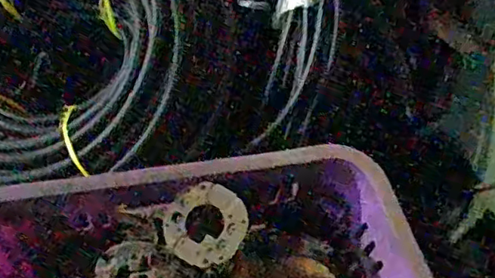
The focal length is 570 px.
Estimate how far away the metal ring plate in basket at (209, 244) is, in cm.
48.0
